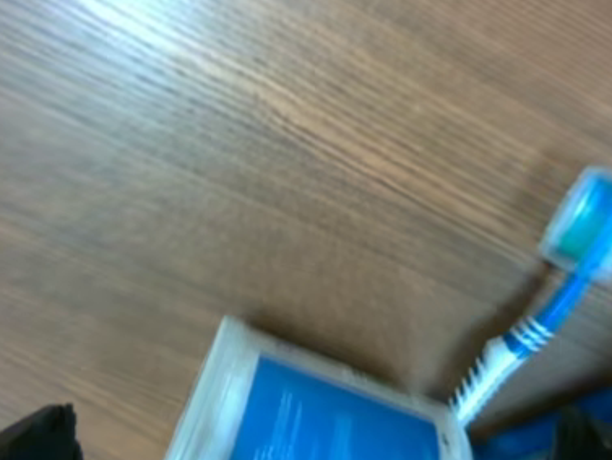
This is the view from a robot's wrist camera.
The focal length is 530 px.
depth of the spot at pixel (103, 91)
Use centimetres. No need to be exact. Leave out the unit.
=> 19
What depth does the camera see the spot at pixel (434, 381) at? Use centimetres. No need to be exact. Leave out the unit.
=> 20
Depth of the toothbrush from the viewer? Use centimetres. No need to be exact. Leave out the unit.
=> 18
